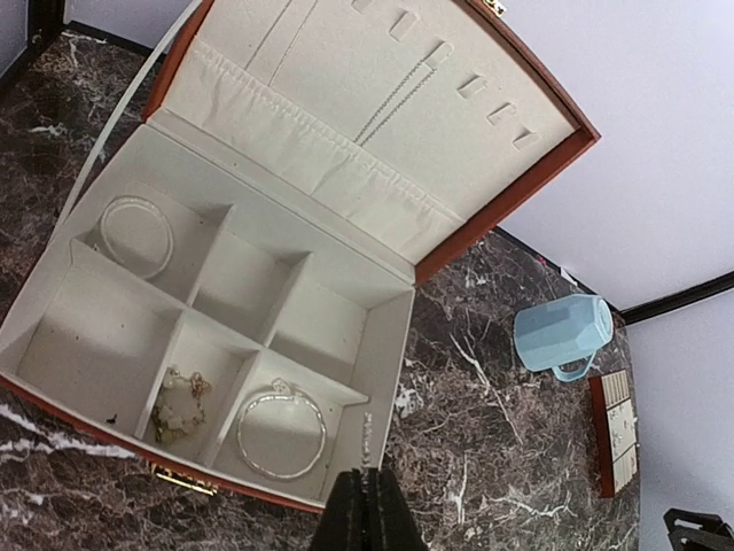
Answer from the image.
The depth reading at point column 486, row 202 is 26 cm.
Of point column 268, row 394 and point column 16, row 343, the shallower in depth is point column 16, row 343.
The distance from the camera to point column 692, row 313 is 69 cm.
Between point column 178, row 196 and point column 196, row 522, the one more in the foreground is point column 196, row 522.
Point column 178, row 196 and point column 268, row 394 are 15 cm apart.
